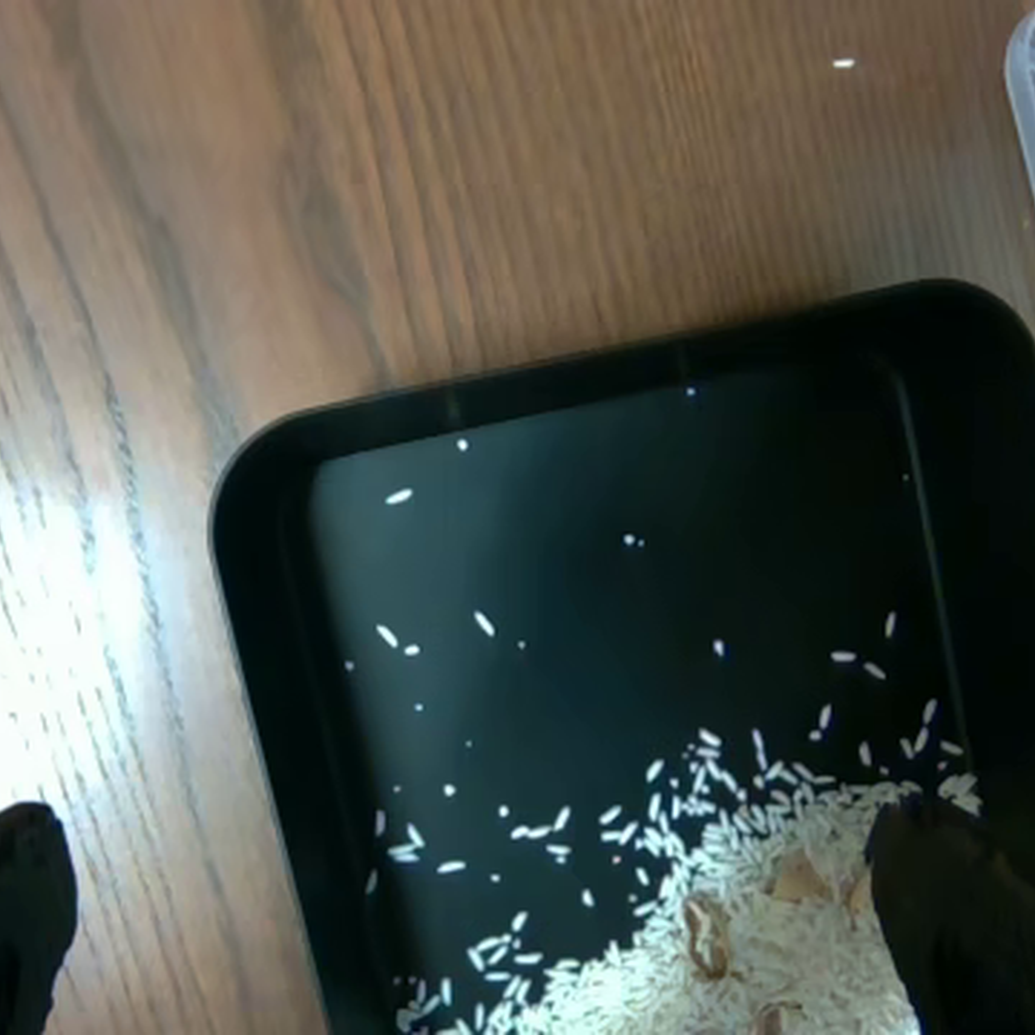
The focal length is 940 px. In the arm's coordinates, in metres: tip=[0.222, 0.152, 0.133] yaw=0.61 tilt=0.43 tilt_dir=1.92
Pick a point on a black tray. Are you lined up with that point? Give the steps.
Black tray: at (815, 447)
Spot straight below the gripper: (397, 628)
Error right in the image ≈ 0.109 m
Error up in the image ≈ 0.048 m
Image right, in the arm's axes = (cos(yaw), sin(yaw)) = (cos(0.61), sin(0.61)) = (0.820, 0.573)
Image up, in the arm's axes = (-sin(yaw), cos(yaw)) = (-0.573, 0.820)
Move = error right * image right + error up * image up = 0.109 * (0.820, 0.573) + 0.048 * (-0.573, 0.820) = (0.062, 0.102) m
Target = tip + move = (0.222, 0.152) + (0.062, 0.102) = (0.284, 0.254) m
Length of the move = sqrt(0.062^2 + 0.102^2) = 0.119 m
Lined up (within 0.02 m)? 0.119 >= 0.02, so no
